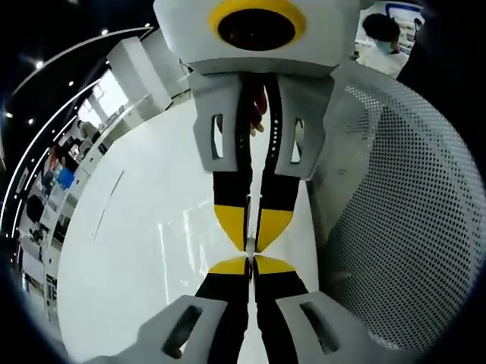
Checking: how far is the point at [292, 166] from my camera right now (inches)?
3.8 in
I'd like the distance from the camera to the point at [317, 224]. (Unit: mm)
200 mm
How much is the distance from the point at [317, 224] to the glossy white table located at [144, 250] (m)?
0.298 m
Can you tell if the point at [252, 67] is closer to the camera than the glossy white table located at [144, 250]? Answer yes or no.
yes
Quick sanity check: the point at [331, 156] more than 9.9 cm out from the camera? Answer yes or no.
yes
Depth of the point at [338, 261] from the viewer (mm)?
153 mm
